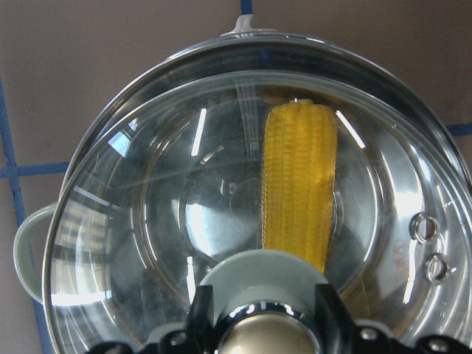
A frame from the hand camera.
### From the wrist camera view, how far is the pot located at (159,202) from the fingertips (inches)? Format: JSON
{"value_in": 5.3}

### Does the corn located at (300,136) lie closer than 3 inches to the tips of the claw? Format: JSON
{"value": false}

